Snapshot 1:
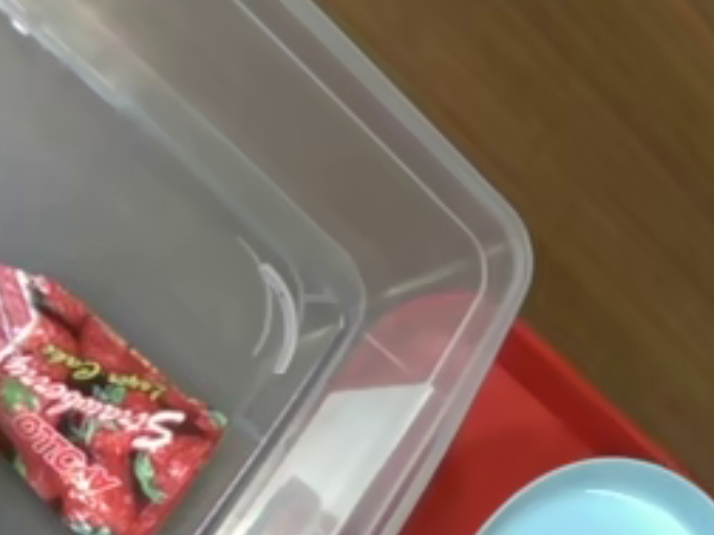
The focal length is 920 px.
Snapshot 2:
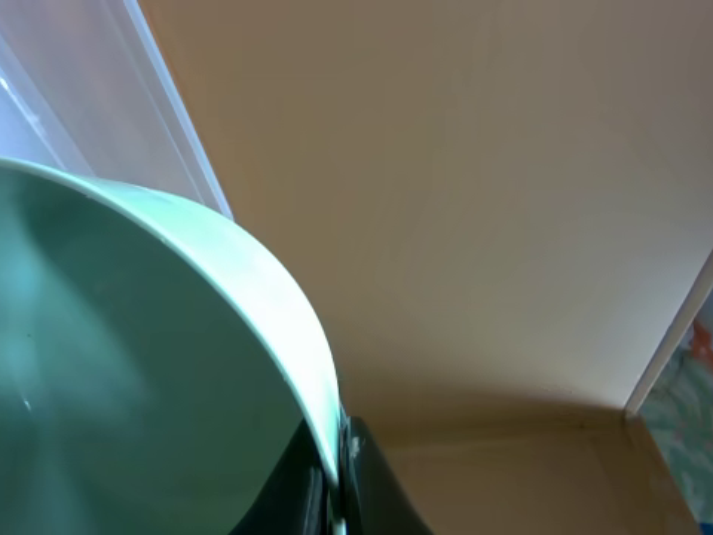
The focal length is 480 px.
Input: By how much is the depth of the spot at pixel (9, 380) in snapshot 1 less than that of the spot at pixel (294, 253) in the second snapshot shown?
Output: 0.521 metres
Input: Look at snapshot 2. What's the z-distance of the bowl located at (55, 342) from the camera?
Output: about 0.129 metres
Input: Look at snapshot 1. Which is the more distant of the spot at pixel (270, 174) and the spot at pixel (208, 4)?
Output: the spot at pixel (270, 174)
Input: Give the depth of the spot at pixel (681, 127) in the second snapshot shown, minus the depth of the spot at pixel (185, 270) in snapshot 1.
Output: 0.293 metres
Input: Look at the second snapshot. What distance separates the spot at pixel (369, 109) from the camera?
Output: about 0.617 metres
